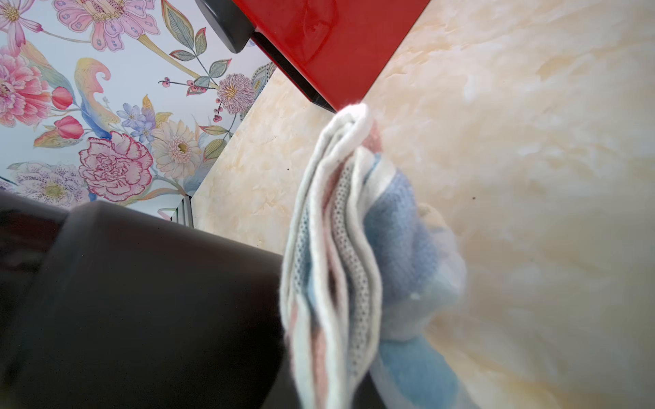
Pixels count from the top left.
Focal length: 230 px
range to point (450, 18) ... 24.1cm.
distance camera to point (355, 88) ... 28.6cm.
Euclidean point (459, 167)–point (355, 88) ... 16.2cm.
distance between point (78, 64) and point (500, 62) ... 65.3cm.
point (250, 214) camera distance ... 36.8cm.
closest to lens, point (459, 167) or point (78, 64) ... Point (459, 167).
